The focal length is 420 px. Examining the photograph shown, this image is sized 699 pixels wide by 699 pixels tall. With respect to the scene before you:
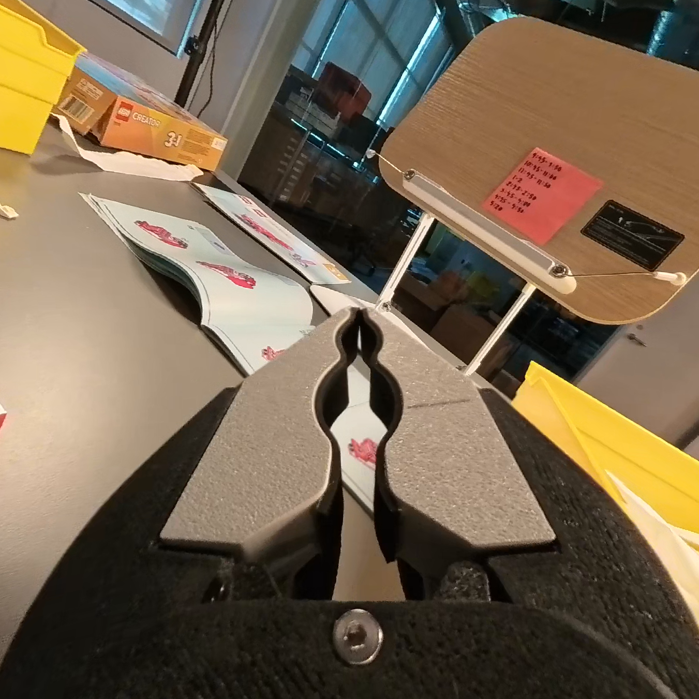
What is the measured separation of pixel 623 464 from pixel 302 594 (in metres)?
0.261

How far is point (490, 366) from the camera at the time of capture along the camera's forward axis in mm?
2902

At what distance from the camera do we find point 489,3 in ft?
13.014

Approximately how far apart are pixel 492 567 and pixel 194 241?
1.382ft

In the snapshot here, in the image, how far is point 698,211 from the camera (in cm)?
34.0

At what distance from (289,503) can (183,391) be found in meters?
0.179

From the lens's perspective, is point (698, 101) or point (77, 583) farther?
point (698, 101)

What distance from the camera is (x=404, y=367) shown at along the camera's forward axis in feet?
0.337

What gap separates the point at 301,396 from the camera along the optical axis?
0.095m

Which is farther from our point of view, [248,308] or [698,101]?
[698,101]

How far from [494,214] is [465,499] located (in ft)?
1.310

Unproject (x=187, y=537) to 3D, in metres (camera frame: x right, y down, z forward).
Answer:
(-0.025, 0.030, 0.066)

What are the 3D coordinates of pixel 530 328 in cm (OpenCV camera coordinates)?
(183.1, -20.2, 414.1)

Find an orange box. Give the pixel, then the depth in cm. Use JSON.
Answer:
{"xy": [143, 119], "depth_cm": 52.8}

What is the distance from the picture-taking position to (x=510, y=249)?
14.86 inches

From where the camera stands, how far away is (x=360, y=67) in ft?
15.366

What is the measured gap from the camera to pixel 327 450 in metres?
0.080
